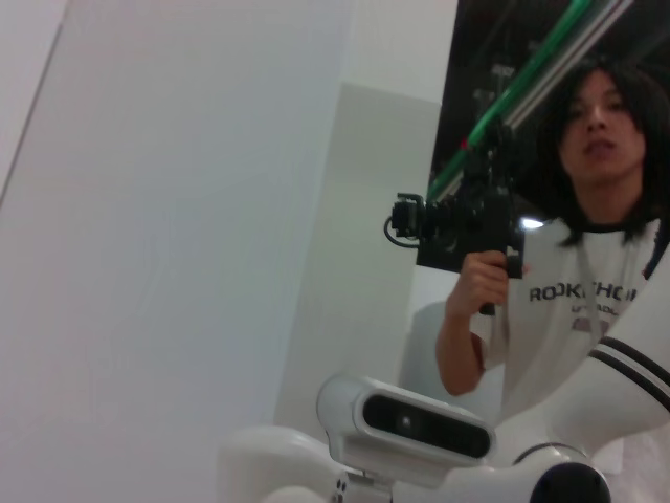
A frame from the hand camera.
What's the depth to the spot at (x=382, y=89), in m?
1.98 m
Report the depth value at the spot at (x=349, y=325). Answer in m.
1.78 m
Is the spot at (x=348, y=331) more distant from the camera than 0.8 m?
yes
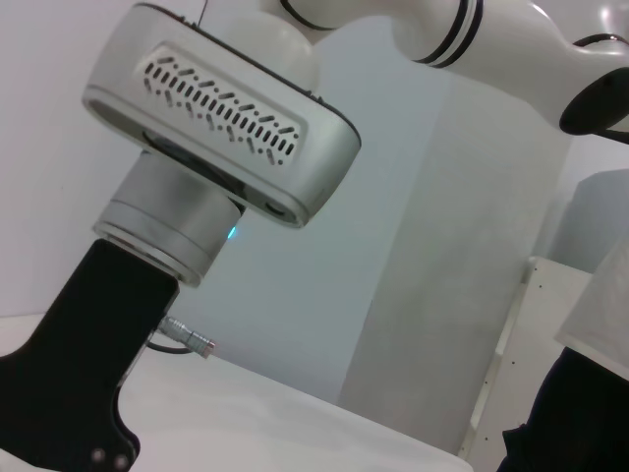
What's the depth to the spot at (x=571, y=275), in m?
1.79 m
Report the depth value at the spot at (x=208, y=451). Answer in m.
0.56 m
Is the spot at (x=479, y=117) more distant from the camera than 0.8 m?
yes
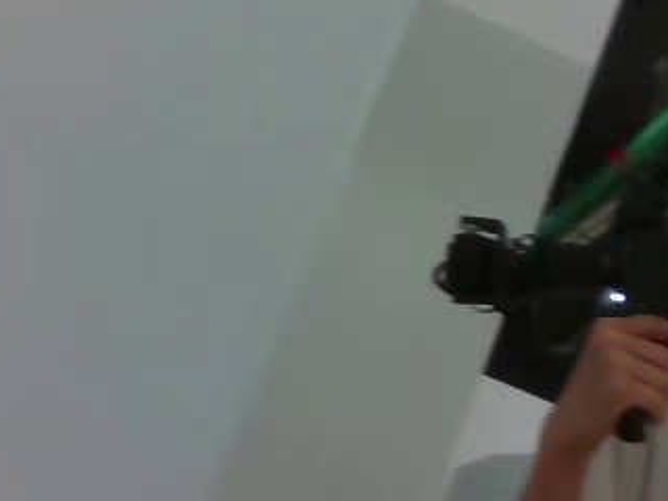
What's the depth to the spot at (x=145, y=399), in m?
0.85 m
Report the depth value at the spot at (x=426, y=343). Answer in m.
1.86 m
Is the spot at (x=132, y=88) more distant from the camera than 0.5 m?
yes
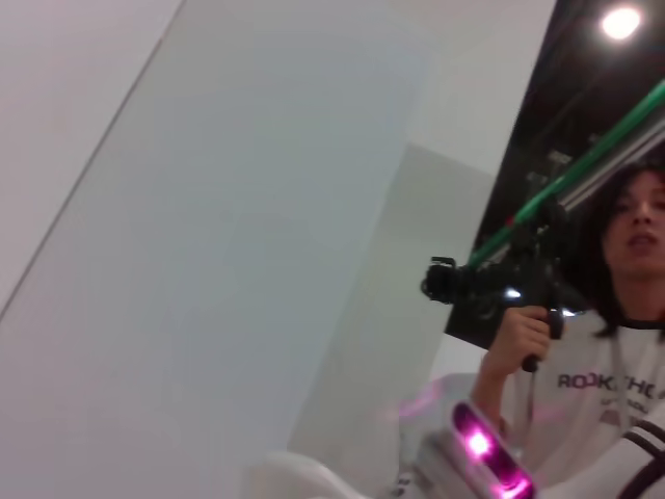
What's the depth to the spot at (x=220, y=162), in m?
0.91 m
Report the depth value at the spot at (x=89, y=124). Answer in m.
0.86 m
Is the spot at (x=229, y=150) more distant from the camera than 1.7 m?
no
